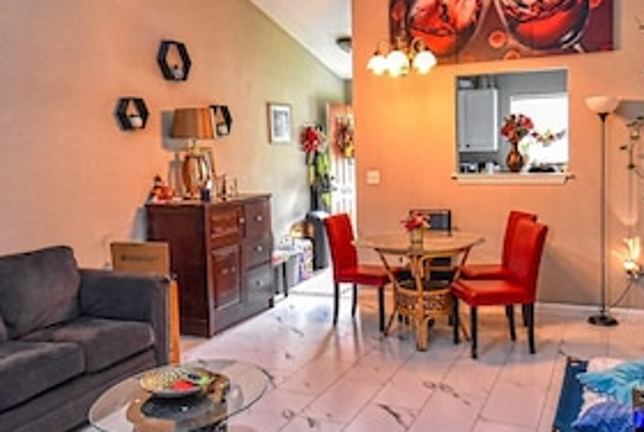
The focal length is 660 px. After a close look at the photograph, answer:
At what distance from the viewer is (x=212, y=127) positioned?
217 inches

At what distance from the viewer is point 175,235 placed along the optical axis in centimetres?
507

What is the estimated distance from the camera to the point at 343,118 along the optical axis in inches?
350

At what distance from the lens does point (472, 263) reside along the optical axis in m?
5.72

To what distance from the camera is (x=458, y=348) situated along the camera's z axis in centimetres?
462

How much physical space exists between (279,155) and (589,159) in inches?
125

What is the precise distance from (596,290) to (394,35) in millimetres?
2712

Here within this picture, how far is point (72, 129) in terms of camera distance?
4471 mm

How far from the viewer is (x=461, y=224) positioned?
19.0 ft

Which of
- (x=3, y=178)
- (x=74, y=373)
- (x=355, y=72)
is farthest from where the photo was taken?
(x=355, y=72)

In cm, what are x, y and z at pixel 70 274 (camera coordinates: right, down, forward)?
(-154, 35, 399)

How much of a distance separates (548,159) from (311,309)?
9.57 feet

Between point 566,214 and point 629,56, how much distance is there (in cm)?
131

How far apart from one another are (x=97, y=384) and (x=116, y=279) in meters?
0.74

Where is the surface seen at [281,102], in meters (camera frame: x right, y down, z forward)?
(-0.45, -1.25, 7.21)

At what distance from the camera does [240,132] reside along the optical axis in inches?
249

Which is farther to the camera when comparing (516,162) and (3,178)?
(516,162)

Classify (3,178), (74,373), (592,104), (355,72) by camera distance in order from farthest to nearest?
(355,72) → (592,104) → (3,178) → (74,373)

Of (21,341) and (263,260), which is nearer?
(21,341)

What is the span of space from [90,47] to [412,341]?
310cm

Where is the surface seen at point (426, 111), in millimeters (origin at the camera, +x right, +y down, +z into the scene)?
(902, -915, 5764)

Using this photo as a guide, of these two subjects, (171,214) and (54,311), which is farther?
(171,214)

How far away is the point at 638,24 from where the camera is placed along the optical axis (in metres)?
5.05
